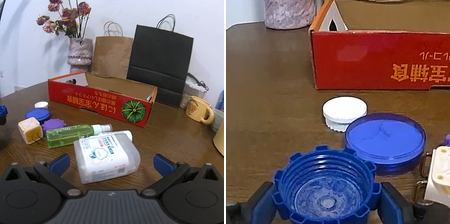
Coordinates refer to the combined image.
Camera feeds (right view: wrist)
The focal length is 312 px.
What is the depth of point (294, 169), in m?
0.155
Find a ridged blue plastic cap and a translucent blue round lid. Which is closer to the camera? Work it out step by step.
Ridged blue plastic cap: at (326, 200), depth ≈ 14.9 cm
Translucent blue round lid: at (385, 140), depth ≈ 24.6 cm
Depths: 14.9 < 24.6
Answer: ridged blue plastic cap
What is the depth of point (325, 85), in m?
0.358
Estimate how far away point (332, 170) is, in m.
0.160
